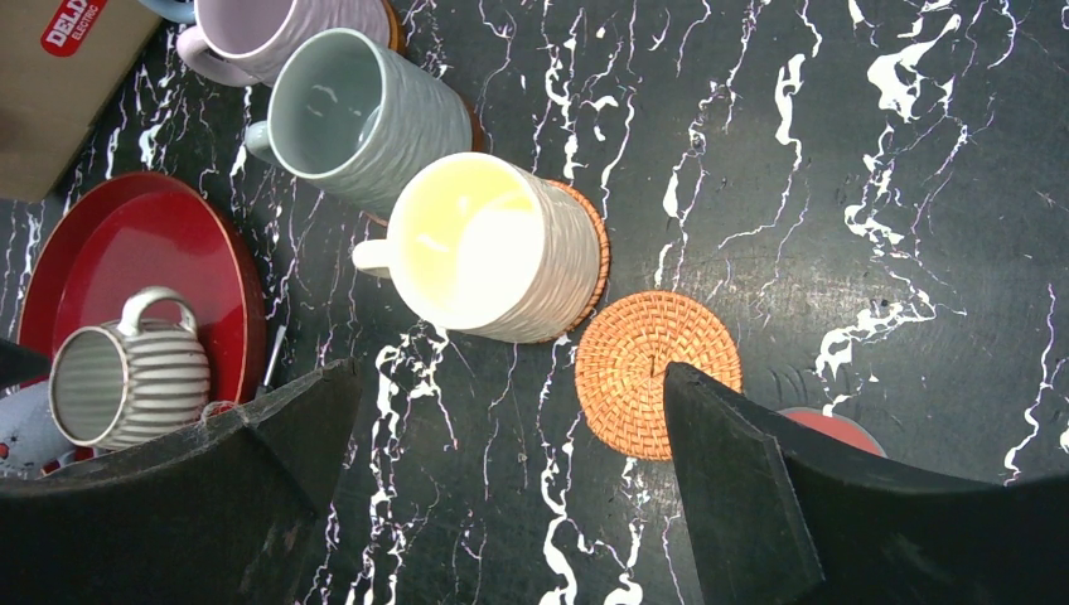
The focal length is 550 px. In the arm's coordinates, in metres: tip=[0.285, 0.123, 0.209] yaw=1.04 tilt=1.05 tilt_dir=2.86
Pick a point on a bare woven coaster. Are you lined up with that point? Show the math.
Bare woven coaster: pixel (654, 328)
Going straight down, the gripper lands at: (644, 373)
Error right in the picture ≈ 0.008 m
Error up in the picture ≈ 0.027 m
Picture right, in the arm's axes = (cos(yaw), sin(yaw)) = (cos(1.04), sin(1.04)) = (0.506, 0.862)
Picture up, in the arm's axes = (-sin(yaw), cos(yaw)) = (-0.862, 0.506)
Move = error right × picture right + error up × picture up = 0.008 × (0.506, 0.862) + 0.027 × (-0.862, 0.506) = (-0.019, 0.021) m
Target = tip + move = (0.285, 0.123) + (-0.019, 0.021) = (0.266, 0.144) m
Distance to move = √((-0.019)² + 0.021²) = 0.028 m
Lined up (within 0.02 m)? 0.028 ≥ 0.02, so no
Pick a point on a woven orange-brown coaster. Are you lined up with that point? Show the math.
Woven orange-brown coaster: pixel (603, 252)
Going straight down, the gripper lands at: (644, 373)
Error right in the picture ≈ -0.022 m
Error up in the picture ≈ 0.074 m
Picture right, in the arm's axes = (cos(yaw), sin(yaw)) = (cos(1.04), sin(1.04)) = (0.506, 0.862)
Picture up, in the arm's axes = (-sin(yaw), cos(yaw)) = (-0.862, 0.506)
Move = error right × picture right + error up × picture up = -0.022 × (0.506, 0.862) + 0.074 × (-0.862, 0.506) = (-0.075, 0.018) m
Target = tip + move = (0.285, 0.123) + (-0.075, 0.018) = (0.210, 0.141) m
Distance to move = √((-0.075)² + 0.018²) = 0.077 m
Lined up (within 0.02 m)? 0.077 ≥ 0.02, so no
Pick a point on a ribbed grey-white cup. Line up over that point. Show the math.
Ribbed grey-white cup: pixel (127, 383)
Going straight down, the gripper lands at: (644, 373)
Error right in the picture ≈ -0.356 m
Error up in the picture ≈ -0.005 m
Picture right, in the arm's axes = (cos(yaw), sin(yaw)) = (cos(1.04), sin(1.04)) = (0.506, 0.862)
Picture up, in the arm's axes = (-sin(yaw), cos(yaw)) = (-0.862, 0.506)
Move = error right × picture right + error up × picture up = -0.356 × (0.506, 0.862) + (-0.005) × (-0.862, 0.506) = (-0.176, -0.309) m
Target = tip + move = (0.285, 0.123) + (-0.176, -0.309) = (0.109, -0.186) m
Distance to move = √((-0.176)² + (-0.309)²) = 0.356 m
Lined up already (within 0.02 m)? 0.356 ≥ 0.02, so no
